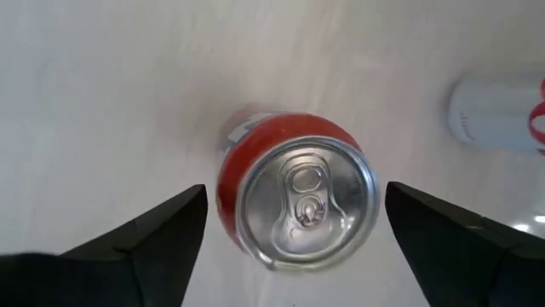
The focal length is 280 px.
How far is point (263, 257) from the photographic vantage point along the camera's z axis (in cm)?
10.4

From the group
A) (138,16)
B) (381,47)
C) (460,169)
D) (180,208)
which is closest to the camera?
(180,208)

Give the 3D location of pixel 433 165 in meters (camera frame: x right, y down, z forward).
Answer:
(0.147, 0.011, 0.249)

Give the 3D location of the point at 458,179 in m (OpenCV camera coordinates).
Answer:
(0.175, 0.025, 0.256)

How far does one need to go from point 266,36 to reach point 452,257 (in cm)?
17.9

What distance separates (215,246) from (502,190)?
28.0cm

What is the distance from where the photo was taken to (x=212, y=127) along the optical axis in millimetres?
207

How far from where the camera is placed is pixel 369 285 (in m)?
0.264

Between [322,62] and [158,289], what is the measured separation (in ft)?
0.620

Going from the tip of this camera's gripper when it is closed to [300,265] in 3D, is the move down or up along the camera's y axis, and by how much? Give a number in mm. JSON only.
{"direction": "down", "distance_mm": 25}

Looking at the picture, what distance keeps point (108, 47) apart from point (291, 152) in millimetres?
163

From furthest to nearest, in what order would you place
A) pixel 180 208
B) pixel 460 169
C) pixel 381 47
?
pixel 460 169, pixel 381 47, pixel 180 208

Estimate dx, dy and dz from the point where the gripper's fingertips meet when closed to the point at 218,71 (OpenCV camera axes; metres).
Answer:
(-0.049, -0.078, 0.091)

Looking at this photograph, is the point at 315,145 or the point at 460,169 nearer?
the point at 315,145

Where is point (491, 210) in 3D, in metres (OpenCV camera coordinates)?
(0.219, 0.057, 0.271)

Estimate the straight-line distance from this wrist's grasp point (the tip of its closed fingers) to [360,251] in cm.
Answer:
17.6

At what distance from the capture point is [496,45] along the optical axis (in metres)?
0.236

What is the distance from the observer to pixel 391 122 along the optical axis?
0.233 meters

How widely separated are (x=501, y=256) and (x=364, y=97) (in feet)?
0.590

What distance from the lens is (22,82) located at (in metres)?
0.180

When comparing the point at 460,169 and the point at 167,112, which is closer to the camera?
the point at 167,112

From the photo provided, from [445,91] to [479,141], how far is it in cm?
5.0

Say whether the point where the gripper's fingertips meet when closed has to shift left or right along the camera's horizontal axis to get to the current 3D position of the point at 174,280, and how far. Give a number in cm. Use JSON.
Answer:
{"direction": "left", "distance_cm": 3.8}

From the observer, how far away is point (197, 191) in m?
0.097

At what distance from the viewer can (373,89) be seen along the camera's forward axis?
0.735 ft

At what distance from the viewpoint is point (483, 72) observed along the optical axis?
0.234 meters
